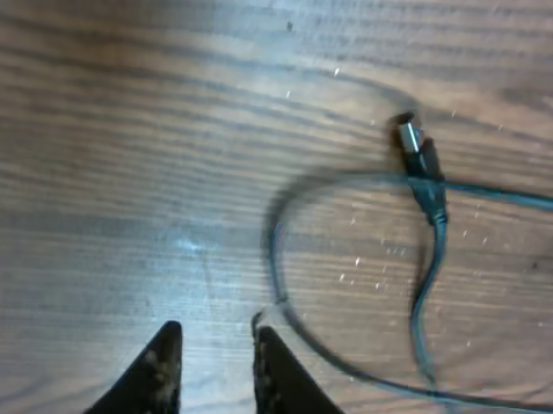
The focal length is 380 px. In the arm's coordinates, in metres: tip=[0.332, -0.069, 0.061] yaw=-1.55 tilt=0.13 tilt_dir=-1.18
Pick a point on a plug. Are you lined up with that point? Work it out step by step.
Plug: pixel (420, 150)
Going straight down, the gripper lands at: (201, 223)
Gap right in the image ≈ 0.092 m
Gap up in the image ≈ 0.030 m
Image right, in the arm's axes = (cos(yaw), sin(yaw)) = (cos(-1.55), sin(-1.55)) = (0.021, -1.000)
Image up, in the arm's axes = (-sin(yaw), cos(yaw)) = (1.000, 0.021)
Move = gap right × image right + gap up × image up = 0.092 × (0.021, -1.000) + 0.030 × (1.000, 0.021) = (0.032, -0.091) m
Target = tip + move = (0.332, -0.069) + (0.032, -0.091) = (0.364, -0.160) m
Distance to move = √(0.032² + (-0.091)²) = 0.096 m
Lined up (within 0.02 m)? 0.096 ≥ 0.02, so no
